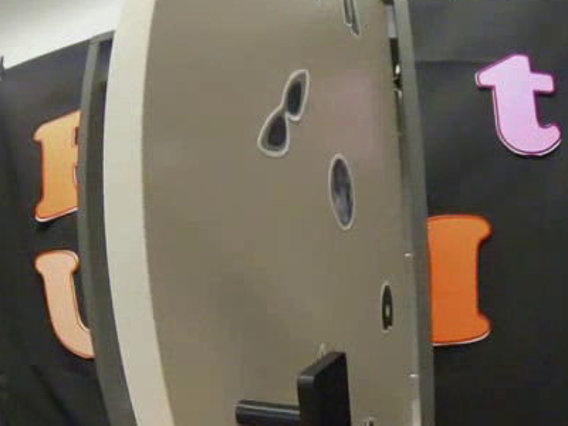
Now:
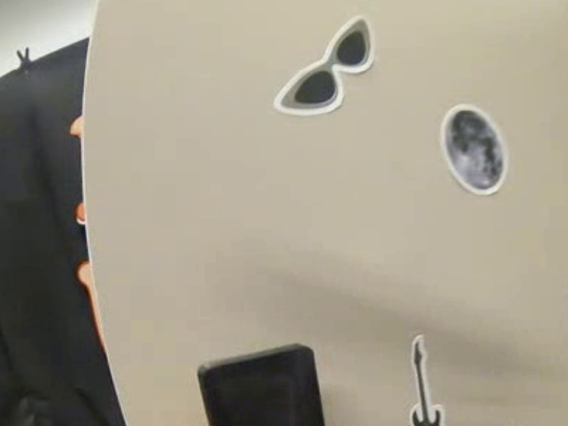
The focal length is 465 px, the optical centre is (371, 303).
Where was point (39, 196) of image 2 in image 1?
[5, 193]
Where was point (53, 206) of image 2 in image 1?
[16, 203]
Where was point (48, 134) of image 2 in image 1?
[15, 138]
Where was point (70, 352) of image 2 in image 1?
[25, 332]
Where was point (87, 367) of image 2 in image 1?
[38, 345]
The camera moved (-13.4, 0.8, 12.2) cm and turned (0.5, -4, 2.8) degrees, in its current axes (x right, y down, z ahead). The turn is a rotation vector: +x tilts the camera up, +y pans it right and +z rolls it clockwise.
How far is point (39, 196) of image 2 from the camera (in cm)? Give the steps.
In image 1: (5, 193)
Lens distortion: too large to triangulate
Estimated depth ≈ 82.2 cm
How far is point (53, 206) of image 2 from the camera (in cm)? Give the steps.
In image 1: (16, 203)
Lens distortion: too large to triangulate
Estimated depth ≈ 82.4 cm
